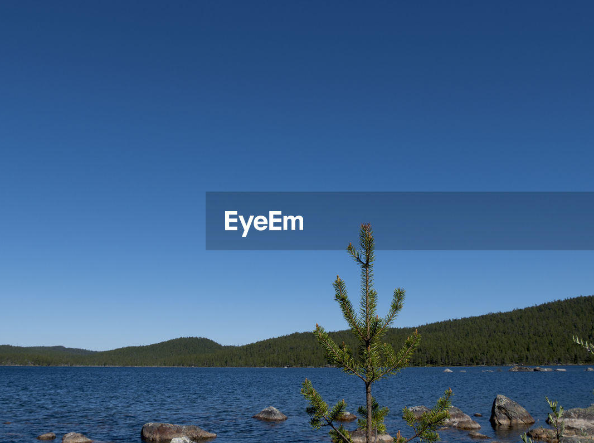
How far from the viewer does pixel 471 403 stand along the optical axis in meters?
55.8

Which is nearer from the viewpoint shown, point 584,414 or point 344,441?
point 344,441

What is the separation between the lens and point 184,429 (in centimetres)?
3452

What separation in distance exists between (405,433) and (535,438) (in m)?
9.21

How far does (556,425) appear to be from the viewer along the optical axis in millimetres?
5356

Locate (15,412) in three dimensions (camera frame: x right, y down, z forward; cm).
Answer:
(-3084, 2104, 5234)

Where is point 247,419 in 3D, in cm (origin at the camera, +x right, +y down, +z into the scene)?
(-477, 1939, 4569)

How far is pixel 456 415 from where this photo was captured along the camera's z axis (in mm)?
37420

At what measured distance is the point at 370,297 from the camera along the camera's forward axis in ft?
23.3

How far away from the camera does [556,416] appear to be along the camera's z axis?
5310 mm

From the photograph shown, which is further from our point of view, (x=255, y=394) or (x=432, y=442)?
(x=255, y=394)

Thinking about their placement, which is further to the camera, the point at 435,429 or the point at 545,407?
the point at 545,407

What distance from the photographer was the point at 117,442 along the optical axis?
3326 cm

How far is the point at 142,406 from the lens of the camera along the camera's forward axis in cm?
5781

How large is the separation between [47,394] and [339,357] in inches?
3326

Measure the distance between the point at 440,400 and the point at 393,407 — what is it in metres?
47.1

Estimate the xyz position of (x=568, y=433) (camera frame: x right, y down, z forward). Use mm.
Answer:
(17504, 13724, 29432)

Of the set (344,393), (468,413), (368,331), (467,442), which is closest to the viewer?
(368,331)

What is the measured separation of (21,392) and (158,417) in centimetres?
4773

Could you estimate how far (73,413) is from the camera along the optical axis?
5164cm

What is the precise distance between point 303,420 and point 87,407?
1164 inches

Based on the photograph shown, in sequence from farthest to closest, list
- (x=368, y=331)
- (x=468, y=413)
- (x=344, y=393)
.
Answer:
(x=344, y=393), (x=468, y=413), (x=368, y=331)

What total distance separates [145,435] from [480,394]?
2017 inches
